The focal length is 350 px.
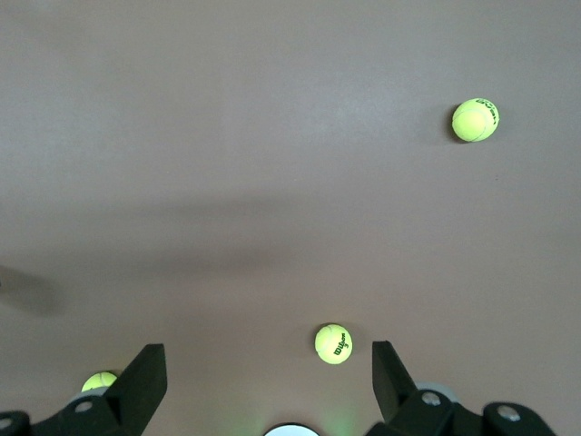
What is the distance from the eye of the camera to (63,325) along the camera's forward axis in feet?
2.235

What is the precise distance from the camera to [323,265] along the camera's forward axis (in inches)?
25.31

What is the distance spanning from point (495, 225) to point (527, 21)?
0.331 m

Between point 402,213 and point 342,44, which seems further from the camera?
point 402,213

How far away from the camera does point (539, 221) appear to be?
61.5 cm

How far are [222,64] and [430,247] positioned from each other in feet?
1.566

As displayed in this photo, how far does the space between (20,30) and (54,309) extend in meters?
0.495

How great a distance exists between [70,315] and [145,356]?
67.4cm

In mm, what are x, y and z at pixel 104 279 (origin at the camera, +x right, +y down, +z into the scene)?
(-355, 113, 660)

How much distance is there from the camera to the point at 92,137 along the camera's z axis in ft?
1.985

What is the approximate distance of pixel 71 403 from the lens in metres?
0.109

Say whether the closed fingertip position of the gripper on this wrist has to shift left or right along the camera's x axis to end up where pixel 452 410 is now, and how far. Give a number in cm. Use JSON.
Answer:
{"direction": "right", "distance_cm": 5.7}

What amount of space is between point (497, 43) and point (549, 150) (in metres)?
0.199

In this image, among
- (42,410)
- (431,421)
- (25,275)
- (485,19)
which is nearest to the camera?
(431,421)

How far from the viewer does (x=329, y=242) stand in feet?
2.078

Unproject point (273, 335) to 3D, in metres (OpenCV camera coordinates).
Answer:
(-0.037, 0.223, 0.675)

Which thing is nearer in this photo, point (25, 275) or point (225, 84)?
point (225, 84)

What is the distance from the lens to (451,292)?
64.8 cm

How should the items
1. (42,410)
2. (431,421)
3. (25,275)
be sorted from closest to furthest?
1. (431,421)
2. (25,275)
3. (42,410)

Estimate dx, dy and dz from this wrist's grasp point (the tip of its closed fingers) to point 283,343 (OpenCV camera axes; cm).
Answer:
(-0.7, 18.1, 51.5)

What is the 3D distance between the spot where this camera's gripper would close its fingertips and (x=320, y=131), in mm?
482

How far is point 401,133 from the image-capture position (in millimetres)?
591

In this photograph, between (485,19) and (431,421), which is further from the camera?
(485,19)

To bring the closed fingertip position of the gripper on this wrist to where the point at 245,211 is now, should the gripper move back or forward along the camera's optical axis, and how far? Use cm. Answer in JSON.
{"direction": "forward", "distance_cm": 46.2}

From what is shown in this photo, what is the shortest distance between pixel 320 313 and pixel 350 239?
0.155m

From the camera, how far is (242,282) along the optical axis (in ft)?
2.147

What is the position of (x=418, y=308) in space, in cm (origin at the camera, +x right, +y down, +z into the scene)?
(23.4, 16.6, 65.5)
